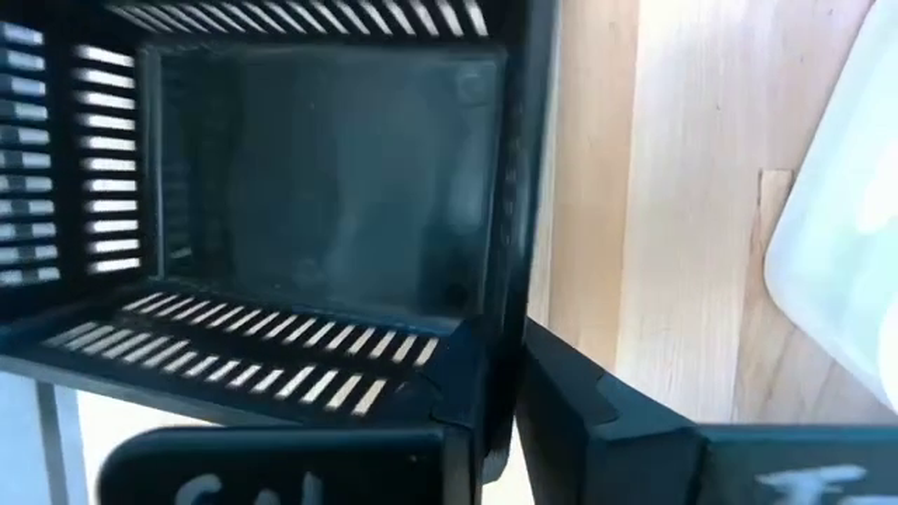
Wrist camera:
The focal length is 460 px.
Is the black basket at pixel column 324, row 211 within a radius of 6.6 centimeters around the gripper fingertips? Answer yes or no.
No
